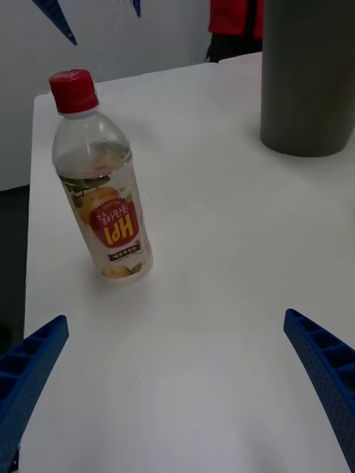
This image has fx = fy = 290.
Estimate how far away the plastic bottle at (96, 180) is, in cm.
26.9
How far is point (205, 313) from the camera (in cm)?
28.8
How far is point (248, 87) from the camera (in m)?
0.767
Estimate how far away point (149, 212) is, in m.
0.410
